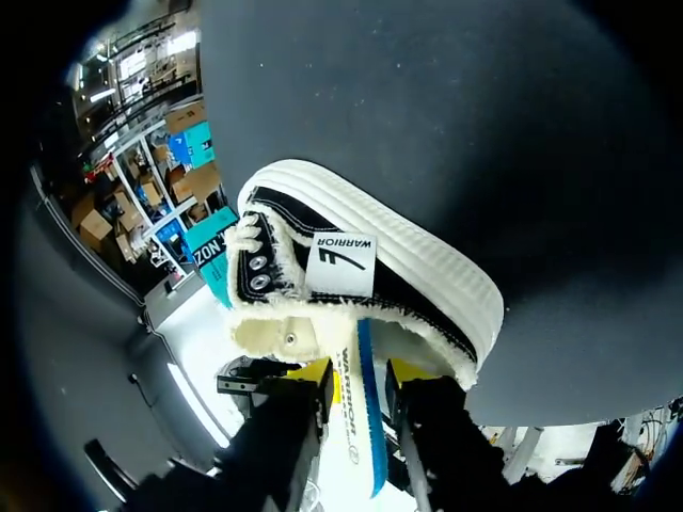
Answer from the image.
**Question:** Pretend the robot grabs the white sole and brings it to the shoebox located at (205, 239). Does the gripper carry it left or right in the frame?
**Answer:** left

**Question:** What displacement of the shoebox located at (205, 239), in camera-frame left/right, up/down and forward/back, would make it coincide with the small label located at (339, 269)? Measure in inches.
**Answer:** 13.5in to the right, then 2.9in down, then 12.7in back

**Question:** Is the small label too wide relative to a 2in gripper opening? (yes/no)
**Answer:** no

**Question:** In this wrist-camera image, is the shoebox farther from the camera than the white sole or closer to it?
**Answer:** farther

